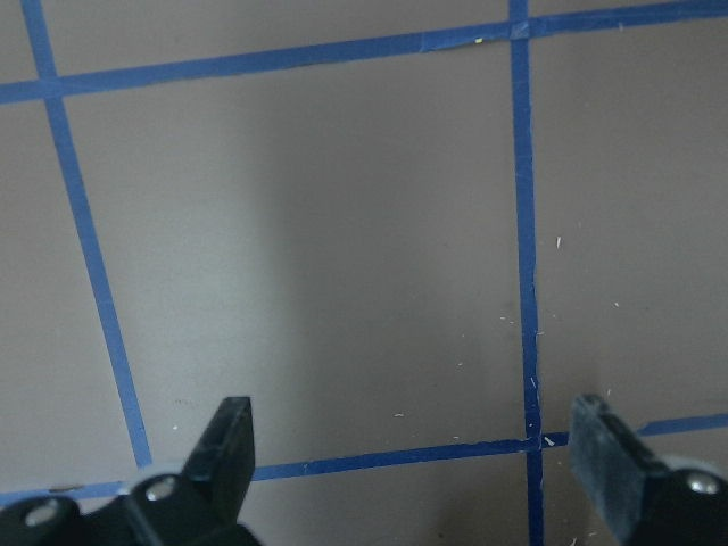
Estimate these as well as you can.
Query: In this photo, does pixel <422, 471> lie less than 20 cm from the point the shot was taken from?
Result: nope
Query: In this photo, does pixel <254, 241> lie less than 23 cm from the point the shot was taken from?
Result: nope
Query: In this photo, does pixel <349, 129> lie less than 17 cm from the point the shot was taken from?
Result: nope
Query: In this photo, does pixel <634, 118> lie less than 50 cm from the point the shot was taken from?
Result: yep
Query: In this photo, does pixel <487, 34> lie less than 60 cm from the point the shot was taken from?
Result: yep
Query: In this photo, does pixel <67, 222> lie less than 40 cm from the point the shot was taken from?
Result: yep
